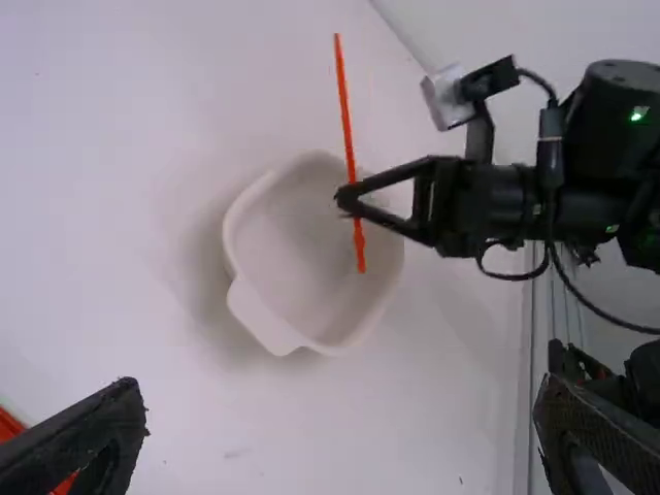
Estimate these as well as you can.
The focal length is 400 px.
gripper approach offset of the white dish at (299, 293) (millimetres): 221
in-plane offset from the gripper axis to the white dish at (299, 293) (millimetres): 34 to the left, then 110 down
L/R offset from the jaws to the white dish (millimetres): 34 to the left
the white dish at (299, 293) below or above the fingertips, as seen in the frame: above
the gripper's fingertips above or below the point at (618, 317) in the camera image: below
